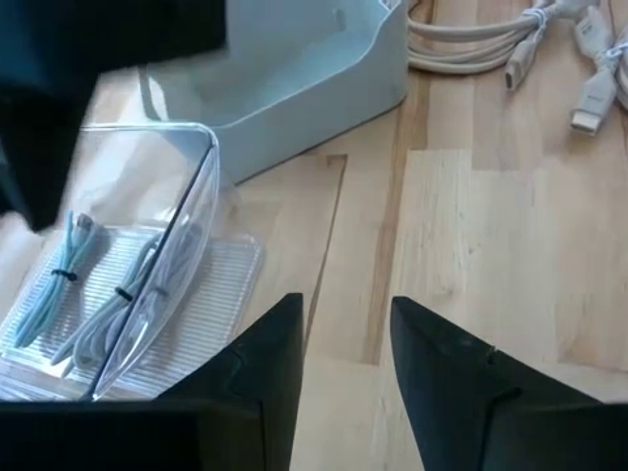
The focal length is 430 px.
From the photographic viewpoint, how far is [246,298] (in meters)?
0.28

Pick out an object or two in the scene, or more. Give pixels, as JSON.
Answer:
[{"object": "white tray", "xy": [278, 90]}]

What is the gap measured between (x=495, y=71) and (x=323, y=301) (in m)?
0.22

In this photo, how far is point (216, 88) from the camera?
1.330 feet

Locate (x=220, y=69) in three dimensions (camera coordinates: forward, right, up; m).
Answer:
(0.395, -0.088, 0.155)

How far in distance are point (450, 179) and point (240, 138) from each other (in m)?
0.15

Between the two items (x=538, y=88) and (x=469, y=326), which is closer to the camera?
(x=469, y=326)

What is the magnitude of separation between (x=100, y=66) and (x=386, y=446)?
207mm

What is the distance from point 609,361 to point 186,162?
33.4cm

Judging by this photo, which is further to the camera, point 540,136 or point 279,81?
point 279,81

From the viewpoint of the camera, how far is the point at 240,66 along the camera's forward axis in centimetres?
40.0

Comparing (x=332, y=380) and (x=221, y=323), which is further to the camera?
(x=221, y=323)

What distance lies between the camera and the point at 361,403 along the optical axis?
229mm

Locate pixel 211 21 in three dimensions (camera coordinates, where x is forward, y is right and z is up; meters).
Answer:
(0.120, -0.029, 0.061)

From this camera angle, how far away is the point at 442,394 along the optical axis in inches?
2.92

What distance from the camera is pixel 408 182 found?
0.969 feet

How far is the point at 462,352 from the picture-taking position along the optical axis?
74 mm

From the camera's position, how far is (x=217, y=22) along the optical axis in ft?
0.40
